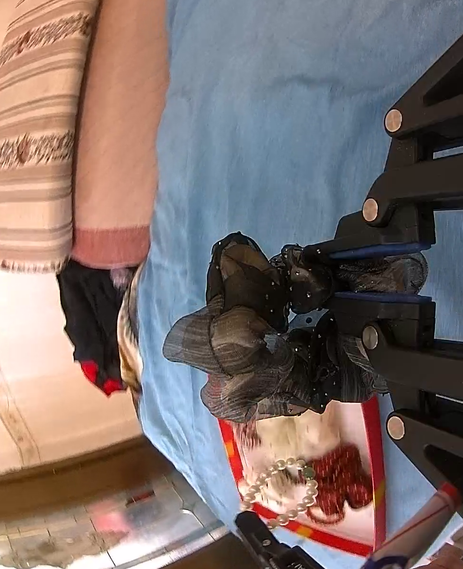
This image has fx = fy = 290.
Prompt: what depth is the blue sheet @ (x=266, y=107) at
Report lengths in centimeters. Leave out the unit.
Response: 29.4

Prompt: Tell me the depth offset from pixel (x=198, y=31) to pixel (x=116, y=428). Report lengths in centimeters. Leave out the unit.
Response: 77.7

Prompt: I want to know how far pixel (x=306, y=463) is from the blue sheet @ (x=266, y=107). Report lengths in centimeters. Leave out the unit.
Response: 41.2

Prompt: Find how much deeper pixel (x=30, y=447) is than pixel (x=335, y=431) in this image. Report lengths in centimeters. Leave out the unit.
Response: 63.6

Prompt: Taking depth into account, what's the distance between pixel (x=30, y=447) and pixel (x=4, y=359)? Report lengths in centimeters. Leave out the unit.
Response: 48.2

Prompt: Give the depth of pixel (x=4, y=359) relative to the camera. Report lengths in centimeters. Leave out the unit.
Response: 76.0

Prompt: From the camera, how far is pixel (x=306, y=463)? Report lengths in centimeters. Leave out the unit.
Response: 27.9

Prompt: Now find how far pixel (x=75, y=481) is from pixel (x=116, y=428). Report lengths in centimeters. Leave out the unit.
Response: 33.5

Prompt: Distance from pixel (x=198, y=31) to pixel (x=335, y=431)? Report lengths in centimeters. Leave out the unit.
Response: 62.5

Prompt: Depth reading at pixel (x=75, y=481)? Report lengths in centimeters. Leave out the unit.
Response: 85.4

